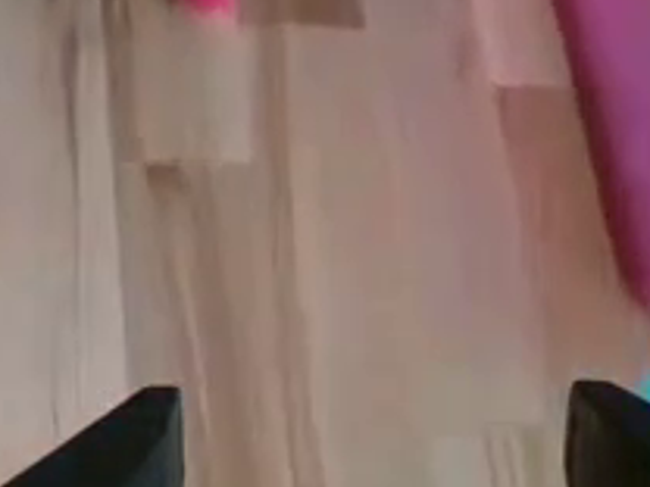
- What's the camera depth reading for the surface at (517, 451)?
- 30.6 centimeters.
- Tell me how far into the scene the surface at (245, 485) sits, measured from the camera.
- 27.5 centimeters.
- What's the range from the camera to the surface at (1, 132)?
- 28.9 centimeters.
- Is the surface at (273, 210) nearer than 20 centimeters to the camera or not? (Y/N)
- N.
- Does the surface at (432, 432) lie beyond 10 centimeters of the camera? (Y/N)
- Y.
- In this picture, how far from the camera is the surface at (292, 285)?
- 30.1 centimeters.
